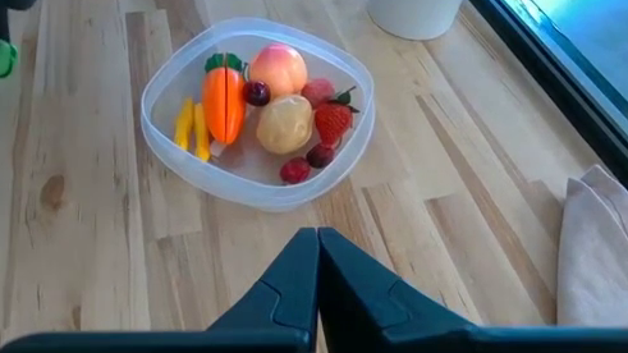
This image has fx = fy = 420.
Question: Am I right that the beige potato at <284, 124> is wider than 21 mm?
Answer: yes

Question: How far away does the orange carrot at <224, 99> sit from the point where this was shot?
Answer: Estimated at 346 mm.

